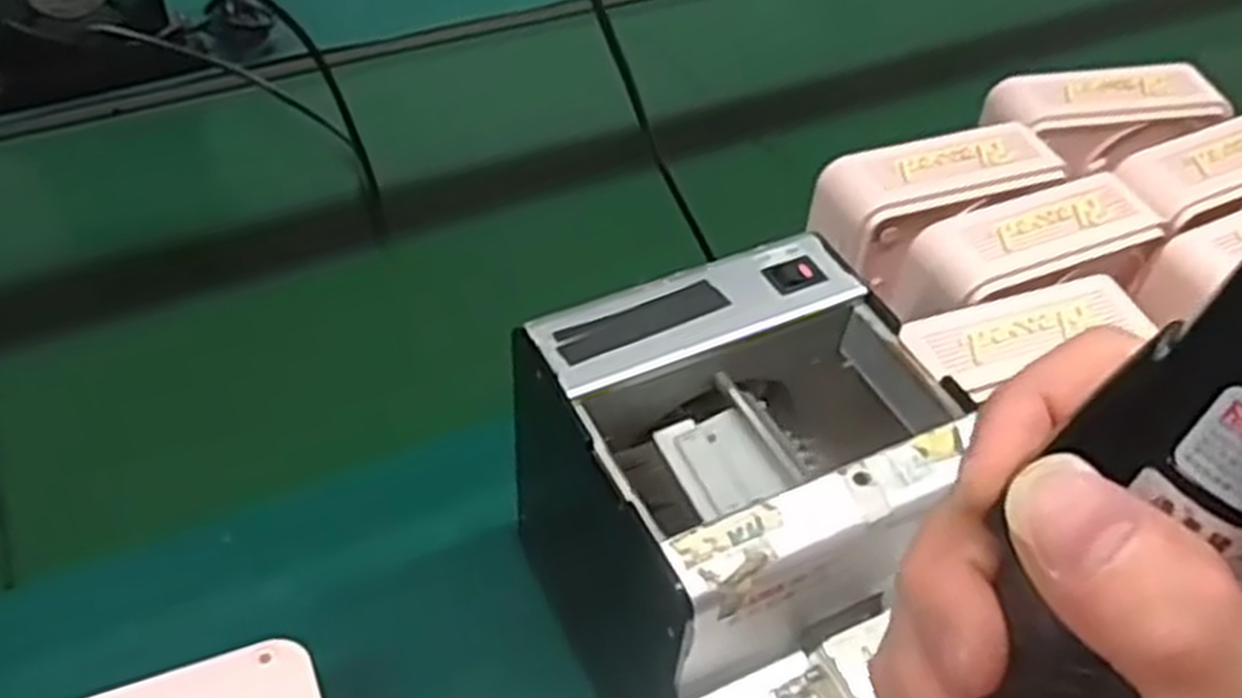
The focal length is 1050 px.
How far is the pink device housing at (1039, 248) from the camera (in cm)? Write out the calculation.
Edges: (881, 297), (1157, 215)
Actual size ≈ 13.7 cm
Size in pixels = √((1157 - 881)² + (297 - 215)²) = 288 px
Depth = focal length · actual size / size in pixels = 1050 · 13.7 / 288 = 49.9 cm
